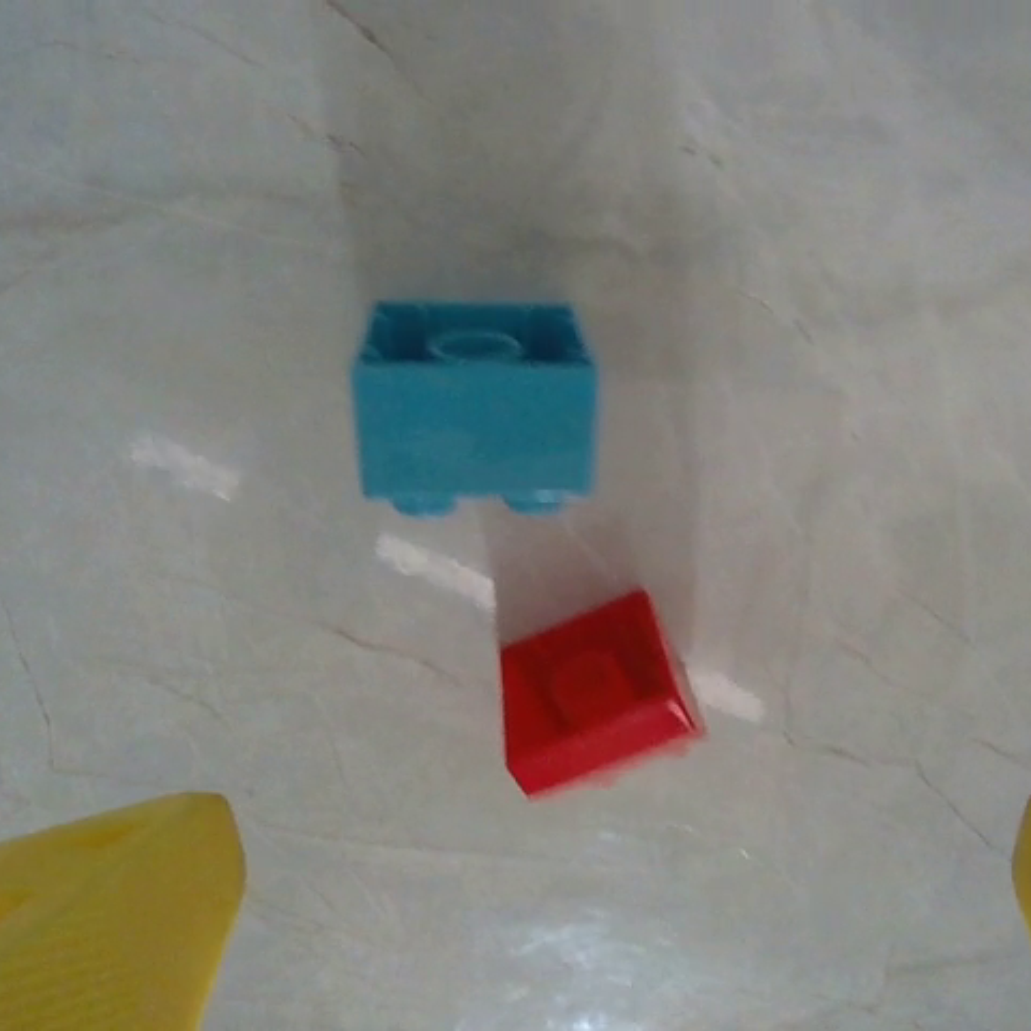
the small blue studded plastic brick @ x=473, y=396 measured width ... 31mm
